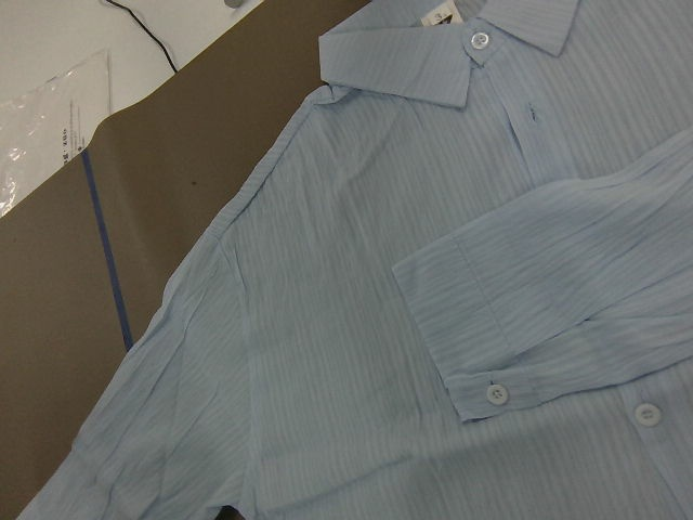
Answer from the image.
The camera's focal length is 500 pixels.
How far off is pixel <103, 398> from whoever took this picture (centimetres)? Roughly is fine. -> About 46 centimetres.
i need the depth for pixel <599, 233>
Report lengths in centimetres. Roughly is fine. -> About 29 centimetres.
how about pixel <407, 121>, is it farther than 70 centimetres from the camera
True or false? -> False.
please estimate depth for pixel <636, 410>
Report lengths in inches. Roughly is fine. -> About 11 inches.
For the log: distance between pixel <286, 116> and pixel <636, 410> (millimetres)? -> About 322 millimetres.
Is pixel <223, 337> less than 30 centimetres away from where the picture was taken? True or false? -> False.
